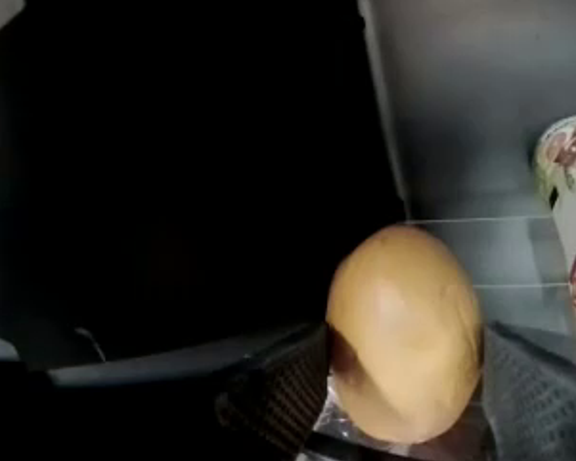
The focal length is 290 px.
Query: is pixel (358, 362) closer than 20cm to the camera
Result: Yes.
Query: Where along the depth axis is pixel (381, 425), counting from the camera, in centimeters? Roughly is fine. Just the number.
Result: 10
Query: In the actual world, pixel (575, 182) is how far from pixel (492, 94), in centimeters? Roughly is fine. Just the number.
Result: 11
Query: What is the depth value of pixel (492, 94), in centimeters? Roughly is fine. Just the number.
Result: 17
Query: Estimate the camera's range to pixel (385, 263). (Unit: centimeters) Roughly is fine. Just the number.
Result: 9
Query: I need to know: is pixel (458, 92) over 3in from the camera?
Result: Yes.
